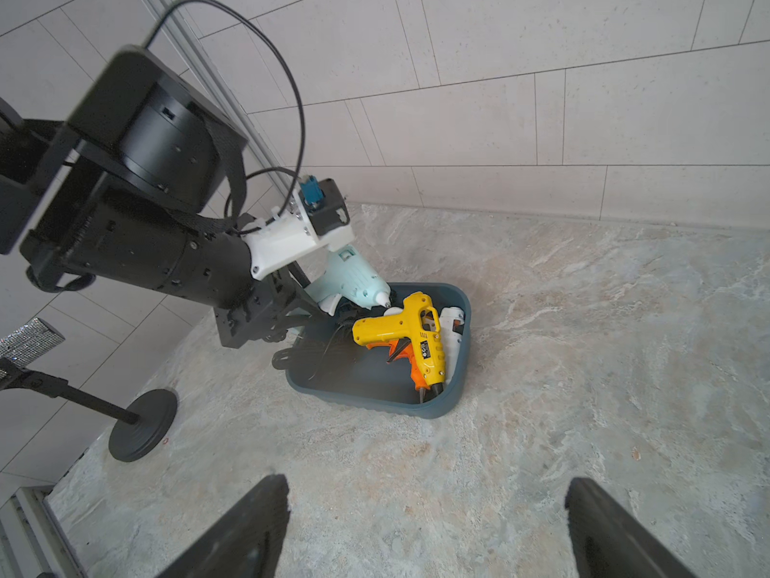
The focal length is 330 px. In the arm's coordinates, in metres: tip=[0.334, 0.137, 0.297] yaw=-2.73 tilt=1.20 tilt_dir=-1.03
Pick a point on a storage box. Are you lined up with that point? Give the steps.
Storage box: pixel (378, 405)
Spot straight below the gripper: (519, 571)
Gap right in the image ≈ -0.142 m
Gap up in the image ≈ 0.152 m
Image right, in the arm's axes = (cos(yaw), sin(yaw)) = (cos(-2.73), sin(-2.73)) = (-0.916, -0.400)
Image up, in the arm's axes = (-sin(yaw), cos(yaw)) = (0.400, -0.916)
Move = gap right × image right + gap up × image up = -0.142 × (-0.916, -0.400) + 0.152 × (0.400, -0.916) = (0.191, -0.082) m
New position = tip + move = (0.334, 0.137) + (0.191, -0.082) = (0.525, 0.055) m
Distance to move = √(0.191² + (-0.082)²) = 0.208 m
Lined up (within 0.02 m)? 0.208 ≥ 0.02, so no
